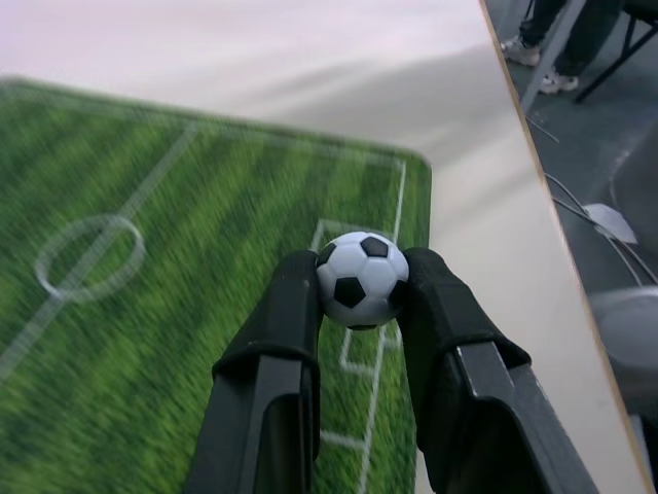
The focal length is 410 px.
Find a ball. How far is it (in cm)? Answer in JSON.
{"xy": [362, 267], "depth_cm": 8.8}
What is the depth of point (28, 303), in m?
0.15
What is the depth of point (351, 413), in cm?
12.2
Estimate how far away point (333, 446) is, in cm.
11.6
